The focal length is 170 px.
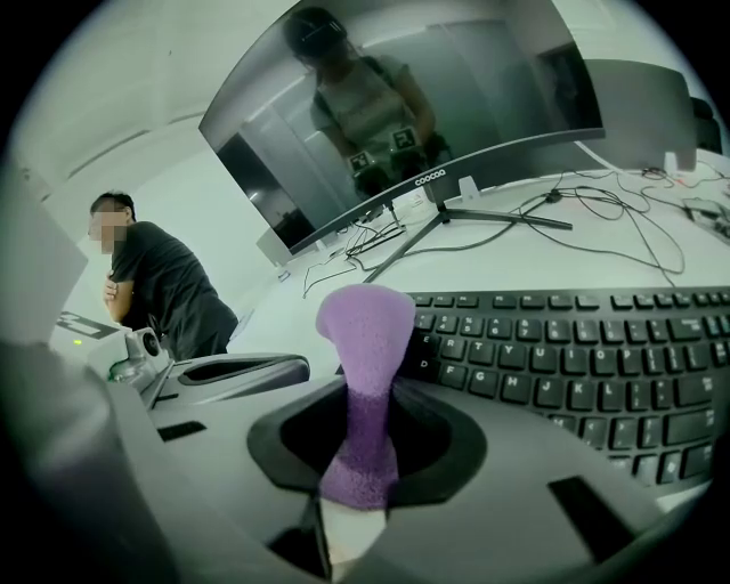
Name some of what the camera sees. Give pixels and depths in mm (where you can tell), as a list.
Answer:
- keyboard (570, 354)
- cloth (366, 337): 99 mm
- person (159, 285)

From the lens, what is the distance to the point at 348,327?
104 mm

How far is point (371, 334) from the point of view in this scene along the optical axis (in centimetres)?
9.9

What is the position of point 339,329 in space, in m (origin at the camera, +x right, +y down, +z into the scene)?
(-0.018, 0.023, 0.106)

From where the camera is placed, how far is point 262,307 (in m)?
0.608

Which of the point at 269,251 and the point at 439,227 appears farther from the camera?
the point at 269,251

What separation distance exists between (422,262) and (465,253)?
0.066 m

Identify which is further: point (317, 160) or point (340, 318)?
point (317, 160)

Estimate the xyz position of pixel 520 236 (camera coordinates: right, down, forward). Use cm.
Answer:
(20.5, -7.5, 18.2)

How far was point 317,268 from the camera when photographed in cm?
57.5

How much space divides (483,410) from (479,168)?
0.471 m

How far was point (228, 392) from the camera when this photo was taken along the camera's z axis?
2.72 inches

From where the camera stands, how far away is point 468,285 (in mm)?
180

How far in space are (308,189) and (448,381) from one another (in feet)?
1.042

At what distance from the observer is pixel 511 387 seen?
0.234 ft

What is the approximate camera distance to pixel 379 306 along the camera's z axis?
4.23 inches

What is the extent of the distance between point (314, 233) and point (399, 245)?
0.179 metres

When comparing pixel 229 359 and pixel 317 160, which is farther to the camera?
pixel 317 160
